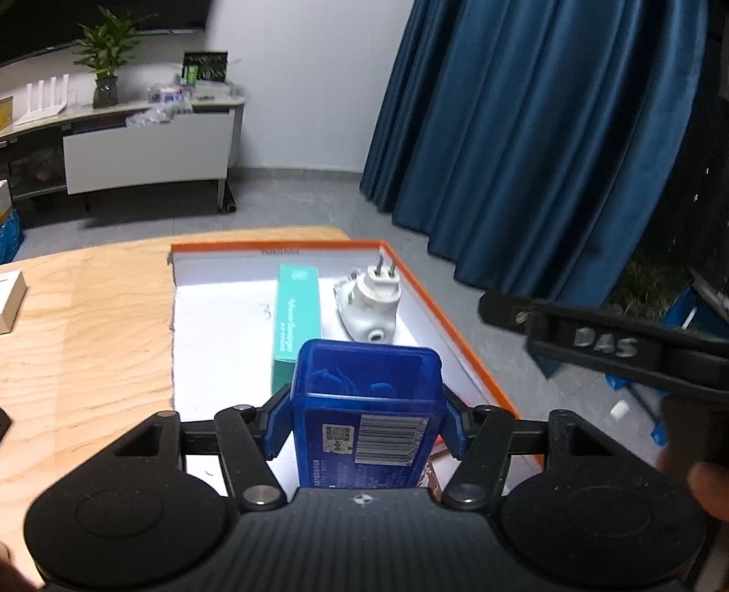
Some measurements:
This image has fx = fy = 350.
Point to the orange-rimmed tray, then give the depth in meters. Not visible? Then just say not visible.
=> (227, 327), 0.282 metres
From where the camera is, is pixel (531, 232) the more distant one compared to pixel (300, 574)? Reply YES or NO.
=> YES
Depth estimate for pixel (389, 174), please. (in meters) Number only.
=> 1.472
Tell me the distance from the viewpoint to the translucent blue case. (in meters) Number only. Not visible? Then just say not visible.
=> 0.116
